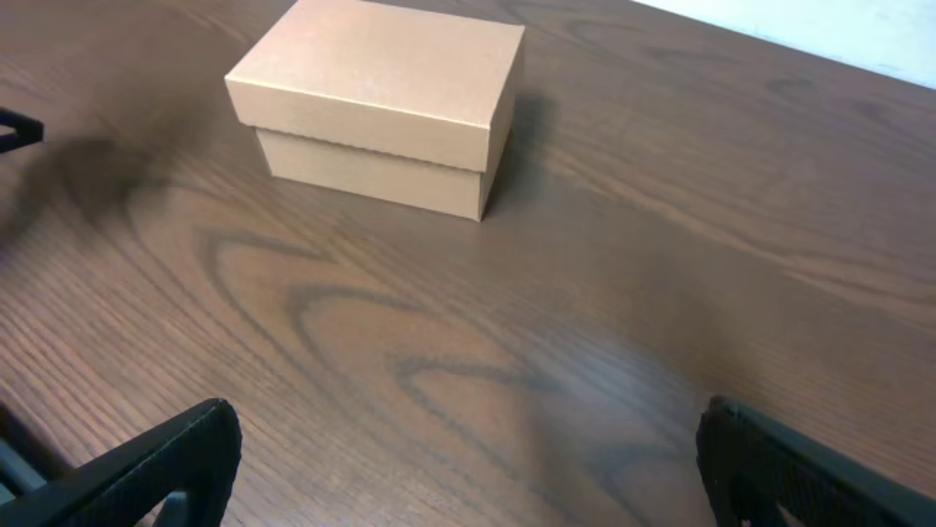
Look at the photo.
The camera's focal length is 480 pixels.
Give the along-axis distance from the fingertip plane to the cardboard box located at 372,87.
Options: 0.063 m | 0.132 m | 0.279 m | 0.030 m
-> 0.279 m
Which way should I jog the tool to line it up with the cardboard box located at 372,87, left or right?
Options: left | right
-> left
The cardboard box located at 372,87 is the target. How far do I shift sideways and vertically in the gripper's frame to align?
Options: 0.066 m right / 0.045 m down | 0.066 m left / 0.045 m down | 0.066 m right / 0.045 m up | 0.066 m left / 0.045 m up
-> 0.066 m left / 0.045 m up
